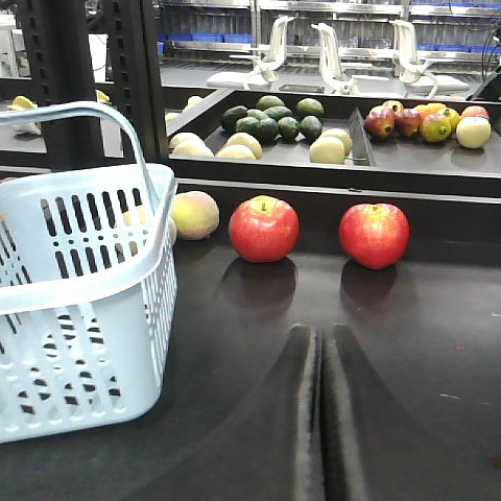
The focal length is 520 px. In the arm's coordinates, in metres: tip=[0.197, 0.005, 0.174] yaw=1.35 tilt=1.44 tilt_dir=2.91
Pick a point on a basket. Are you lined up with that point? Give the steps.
Basket: pixel (76, 303)
Spot straight below the gripper: below the image
Error right in the image: about -0.152 m
Error up in the image: about 0.195 m
Image right, in the arm's axes = (cos(yaw), sin(yaw)) = (cos(1.35), sin(1.35)) = (0.219, 0.976)
Image up, in the arm's axes = (-sin(yaw), cos(yaw)) = (-0.976, 0.219)
Move = error right * image right + error up * image up = -0.152 * (0.219, 0.976) + 0.195 * (-0.976, 0.219) = (-0.224, -0.106) m
New position = tip + move = (0.197, 0.005) + (-0.224, -0.106) = (-0.027, -0.101) m
Length of the move = sqrt((-0.224)^2 + (-0.106)^2) = 0.248 m
Lined up (within 0.02 m)? 0.248 >= 0.02, so no
